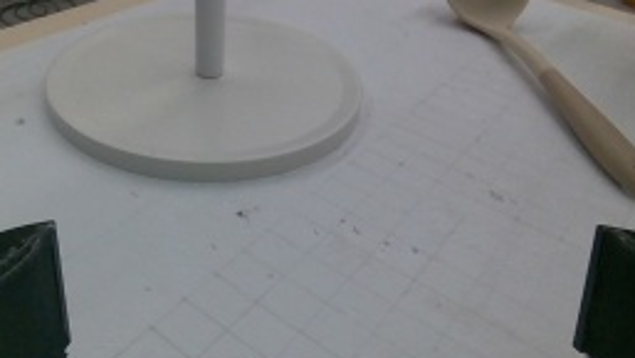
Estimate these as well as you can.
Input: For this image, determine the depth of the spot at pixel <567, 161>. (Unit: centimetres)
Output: 36.4
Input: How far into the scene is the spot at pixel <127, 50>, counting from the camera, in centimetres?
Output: 38.3
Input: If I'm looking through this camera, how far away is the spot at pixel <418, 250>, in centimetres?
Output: 27.3
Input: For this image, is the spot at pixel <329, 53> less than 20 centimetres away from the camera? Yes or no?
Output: no
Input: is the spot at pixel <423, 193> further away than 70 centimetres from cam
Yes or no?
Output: no
